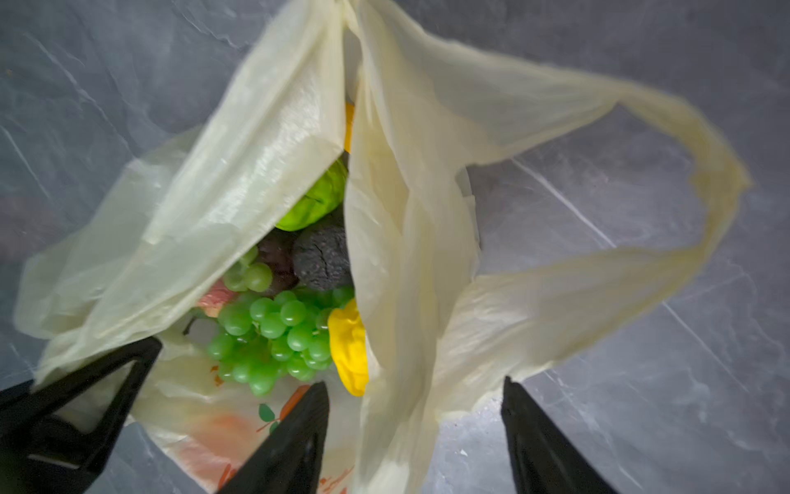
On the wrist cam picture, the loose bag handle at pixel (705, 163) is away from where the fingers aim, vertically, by five centimetres up.
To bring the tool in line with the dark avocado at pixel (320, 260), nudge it left.
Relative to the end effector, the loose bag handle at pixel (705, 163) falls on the right.
